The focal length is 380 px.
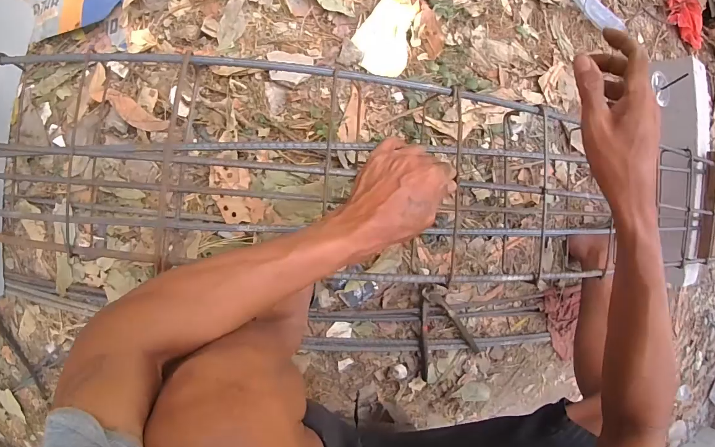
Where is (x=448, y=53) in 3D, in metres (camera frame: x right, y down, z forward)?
(0.182, -0.332, 0.682)

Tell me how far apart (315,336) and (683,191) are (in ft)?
2.92

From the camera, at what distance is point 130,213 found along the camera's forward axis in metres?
0.58

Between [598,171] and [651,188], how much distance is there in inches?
1.97

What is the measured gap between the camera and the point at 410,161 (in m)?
0.39

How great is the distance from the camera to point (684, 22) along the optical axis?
0.71 m

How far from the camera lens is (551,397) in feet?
2.77

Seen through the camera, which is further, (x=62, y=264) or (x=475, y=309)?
(x=475, y=309)

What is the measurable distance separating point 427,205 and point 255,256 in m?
0.18

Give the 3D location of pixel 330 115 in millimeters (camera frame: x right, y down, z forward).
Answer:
(-47, -183, 629)

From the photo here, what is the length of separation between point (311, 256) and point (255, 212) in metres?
0.30

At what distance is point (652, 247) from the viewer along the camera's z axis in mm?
241

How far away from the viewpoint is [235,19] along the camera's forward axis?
1.876ft

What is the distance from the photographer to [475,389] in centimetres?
74.5

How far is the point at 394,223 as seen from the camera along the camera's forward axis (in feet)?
1.21

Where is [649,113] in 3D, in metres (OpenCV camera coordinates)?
(0.236, -0.082, 0.228)

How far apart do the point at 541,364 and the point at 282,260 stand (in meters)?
0.78

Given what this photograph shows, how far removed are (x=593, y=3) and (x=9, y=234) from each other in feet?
4.71

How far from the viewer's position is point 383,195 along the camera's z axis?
1.237 feet
